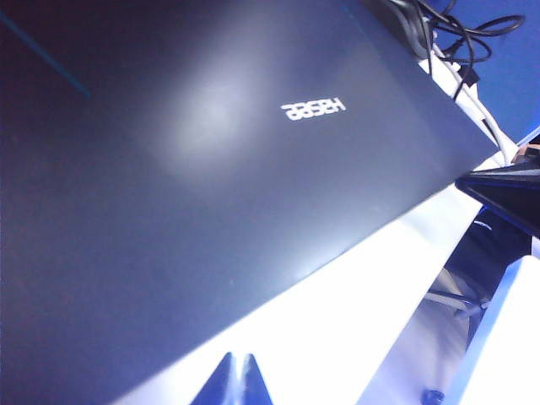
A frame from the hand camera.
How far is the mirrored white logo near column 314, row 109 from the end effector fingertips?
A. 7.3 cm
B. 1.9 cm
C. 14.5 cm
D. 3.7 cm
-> C
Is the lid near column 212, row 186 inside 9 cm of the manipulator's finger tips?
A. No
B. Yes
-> B
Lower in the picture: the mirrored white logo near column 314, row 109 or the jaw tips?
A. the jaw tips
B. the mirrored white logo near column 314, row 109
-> A
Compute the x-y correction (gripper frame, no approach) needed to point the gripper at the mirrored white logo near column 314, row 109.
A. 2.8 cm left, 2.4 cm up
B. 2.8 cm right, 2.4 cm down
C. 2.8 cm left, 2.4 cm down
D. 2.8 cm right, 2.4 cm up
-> D
